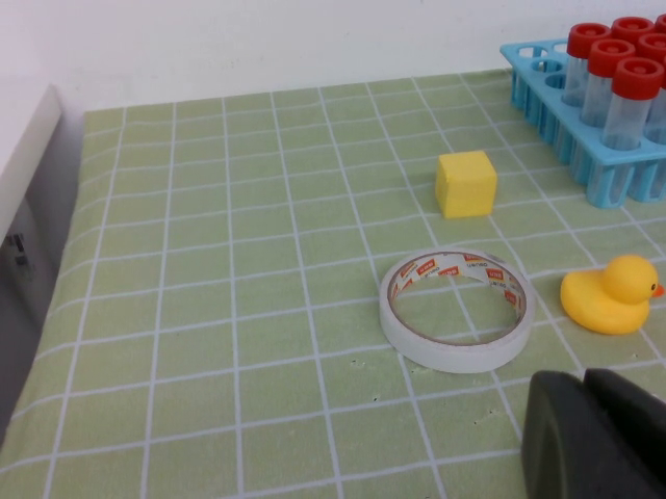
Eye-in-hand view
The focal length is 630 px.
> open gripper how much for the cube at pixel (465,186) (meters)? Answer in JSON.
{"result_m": 0.049}
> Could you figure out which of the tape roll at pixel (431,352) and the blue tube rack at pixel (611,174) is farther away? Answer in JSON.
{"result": "blue tube rack"}
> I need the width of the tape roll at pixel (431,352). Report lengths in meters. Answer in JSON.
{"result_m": 0.095}
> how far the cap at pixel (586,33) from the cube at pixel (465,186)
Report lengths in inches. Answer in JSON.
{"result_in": 6.0}
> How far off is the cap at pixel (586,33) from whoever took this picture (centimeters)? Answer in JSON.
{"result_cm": 49.3}
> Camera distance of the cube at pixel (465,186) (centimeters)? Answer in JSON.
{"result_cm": 48.4}
